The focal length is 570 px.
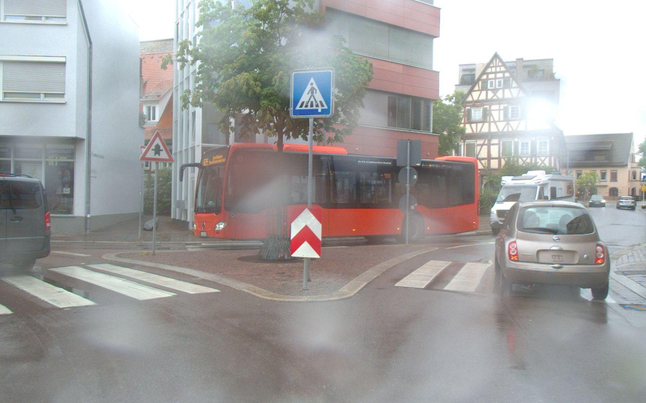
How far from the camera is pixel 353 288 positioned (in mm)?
9005

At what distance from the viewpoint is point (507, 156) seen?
1944 inches

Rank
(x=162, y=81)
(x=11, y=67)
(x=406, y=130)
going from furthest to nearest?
(x=162, y=81)
(x=406, y=130)
(x=11, y=67)

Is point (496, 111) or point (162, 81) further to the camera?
point (496, 111)

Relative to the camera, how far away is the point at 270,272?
11.1m

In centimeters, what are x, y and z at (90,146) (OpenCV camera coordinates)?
(-889, -202, 2188)

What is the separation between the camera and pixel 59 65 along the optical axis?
20816 mm

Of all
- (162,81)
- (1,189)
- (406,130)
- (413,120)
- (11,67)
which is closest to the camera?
(1,189)

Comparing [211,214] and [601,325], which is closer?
[601,325]

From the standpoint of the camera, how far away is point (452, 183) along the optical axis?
21768mm

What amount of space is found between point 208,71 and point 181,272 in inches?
165

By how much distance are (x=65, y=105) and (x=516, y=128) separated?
126ft

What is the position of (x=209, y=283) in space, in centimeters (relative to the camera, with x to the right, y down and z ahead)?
(-192, 134, 971)

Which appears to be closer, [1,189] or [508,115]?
[1,189]

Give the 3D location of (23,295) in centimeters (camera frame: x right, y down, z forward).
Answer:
(-458, 137, 874)

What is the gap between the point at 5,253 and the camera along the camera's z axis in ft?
33.6

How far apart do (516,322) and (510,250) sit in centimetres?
203

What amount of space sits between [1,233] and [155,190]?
21953mm

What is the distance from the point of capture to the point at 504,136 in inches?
1949

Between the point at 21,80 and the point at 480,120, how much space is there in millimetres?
38796

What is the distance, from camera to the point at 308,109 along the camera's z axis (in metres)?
9.99

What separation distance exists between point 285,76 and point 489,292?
221 inches

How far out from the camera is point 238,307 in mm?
7848
